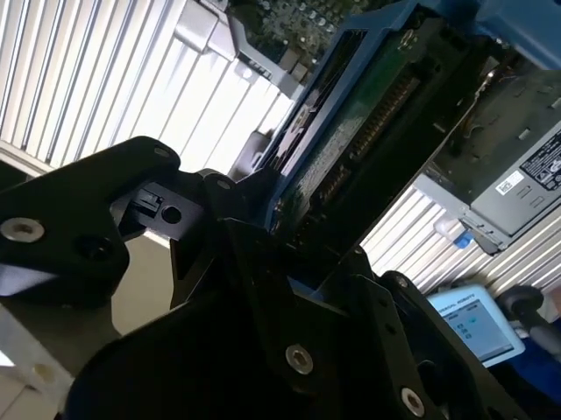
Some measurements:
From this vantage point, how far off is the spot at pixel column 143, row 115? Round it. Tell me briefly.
The depth is 52 centimeters.
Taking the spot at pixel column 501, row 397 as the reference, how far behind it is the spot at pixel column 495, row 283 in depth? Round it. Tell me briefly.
54 centimeters more distance.
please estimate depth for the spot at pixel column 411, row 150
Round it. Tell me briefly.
Its depth is about 9 centimeters.
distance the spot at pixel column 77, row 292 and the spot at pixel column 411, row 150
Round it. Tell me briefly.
roughly 9 centimeters
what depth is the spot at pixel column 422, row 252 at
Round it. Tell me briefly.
60 centimeters.
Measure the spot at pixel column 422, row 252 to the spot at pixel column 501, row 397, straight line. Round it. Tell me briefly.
Best guess: 55 centimeters.
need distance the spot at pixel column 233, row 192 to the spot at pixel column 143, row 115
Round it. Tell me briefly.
My estimate is 47 centimeters.
